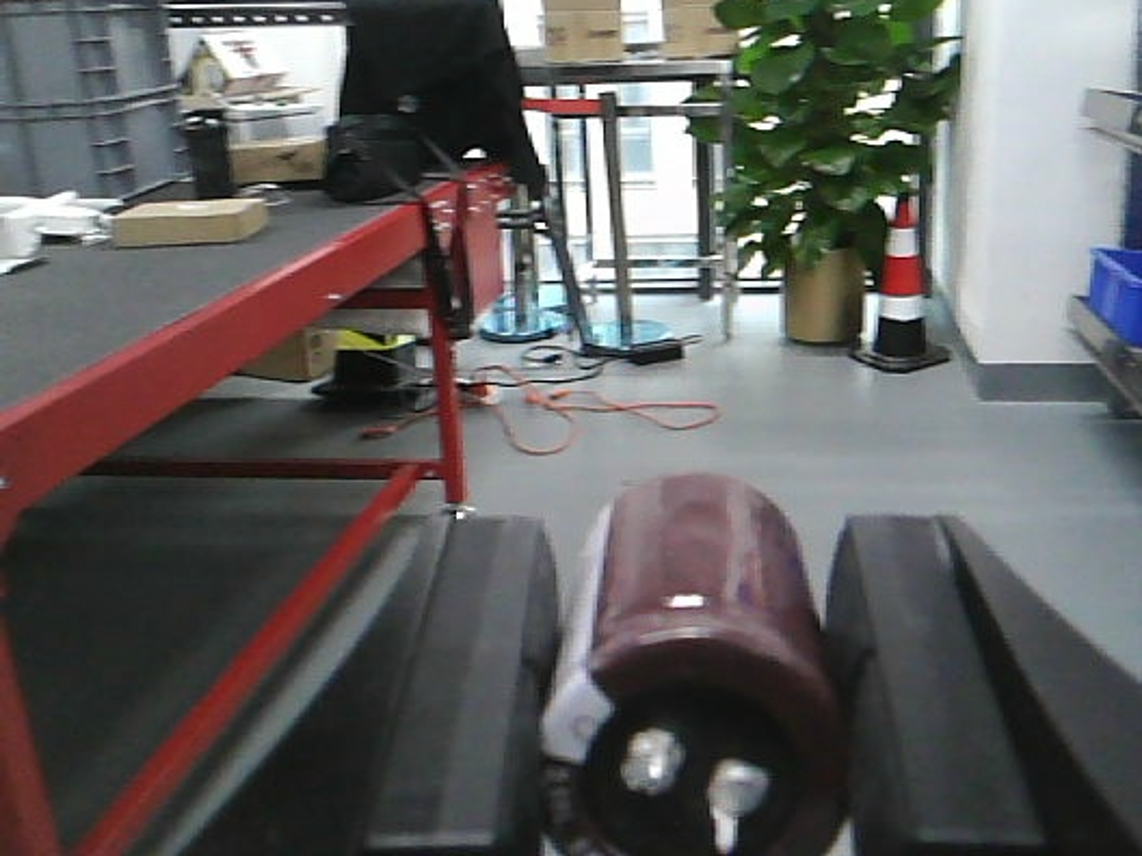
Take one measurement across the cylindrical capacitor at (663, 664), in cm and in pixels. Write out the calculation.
Actual size ≈ 2.3 cm
Edge pixels: (559, 664), (822, 664)
Size in pixels = 822 − 559 = 263 px
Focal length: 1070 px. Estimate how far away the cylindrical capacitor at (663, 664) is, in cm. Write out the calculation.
Distance from the camera = focal length × actual size / size in pixels = 1070 × 2.3 / 263 = 9.4 cm
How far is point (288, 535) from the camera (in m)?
2.32
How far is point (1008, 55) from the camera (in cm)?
261.9
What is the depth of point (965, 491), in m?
2.35
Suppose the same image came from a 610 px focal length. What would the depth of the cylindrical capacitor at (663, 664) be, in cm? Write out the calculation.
Distance from the camera = focal length × actual size / size in pixels = 610 × 2.3 / 263 = 5.3 cm
